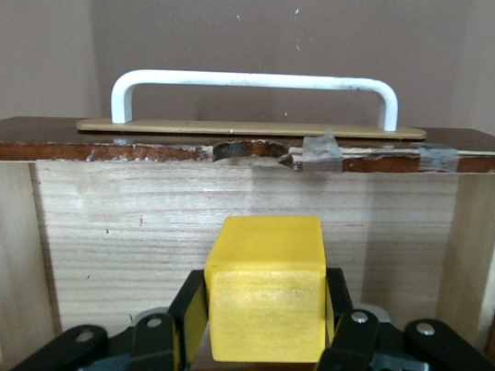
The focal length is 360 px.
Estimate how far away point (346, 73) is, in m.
0.35
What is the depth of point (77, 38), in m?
0.32
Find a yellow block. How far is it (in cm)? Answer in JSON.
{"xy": [266, 289], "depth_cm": 14.4}
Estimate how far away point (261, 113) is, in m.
0.35
